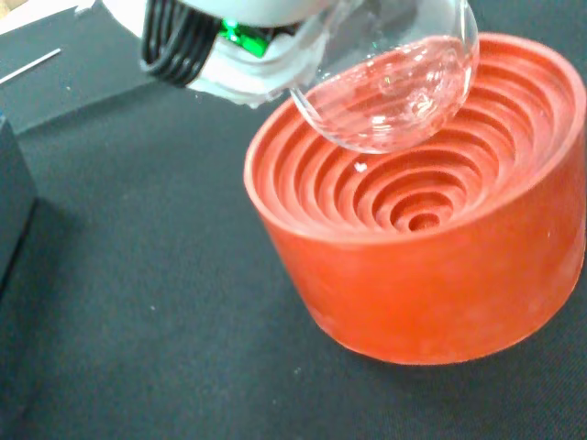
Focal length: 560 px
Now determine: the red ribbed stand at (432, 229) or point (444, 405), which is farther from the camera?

point (444, 405)

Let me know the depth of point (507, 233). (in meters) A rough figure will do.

0.13 m

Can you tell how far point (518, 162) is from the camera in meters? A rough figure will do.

0.15 m

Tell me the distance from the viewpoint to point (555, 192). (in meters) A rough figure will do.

0.13 m

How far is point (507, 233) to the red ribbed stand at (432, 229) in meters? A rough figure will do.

0.02 m

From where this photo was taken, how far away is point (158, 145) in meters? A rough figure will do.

0.31 m

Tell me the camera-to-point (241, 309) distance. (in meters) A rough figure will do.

0.20 m

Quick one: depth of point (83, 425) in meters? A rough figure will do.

0.18 m

